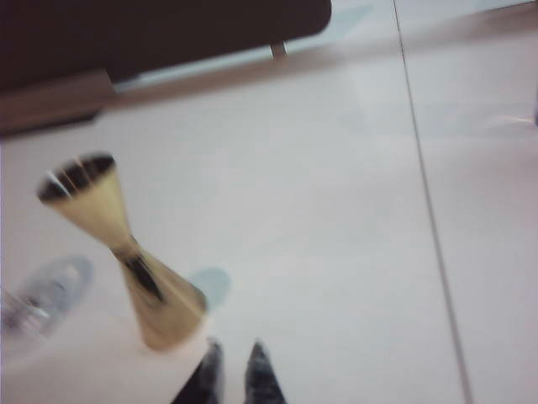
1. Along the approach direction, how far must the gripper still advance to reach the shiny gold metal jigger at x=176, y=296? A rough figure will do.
Approx. 126 mm
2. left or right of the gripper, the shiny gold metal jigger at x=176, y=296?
Left
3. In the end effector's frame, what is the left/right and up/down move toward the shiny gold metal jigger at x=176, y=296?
Left: 60 mm, down: 111 mm
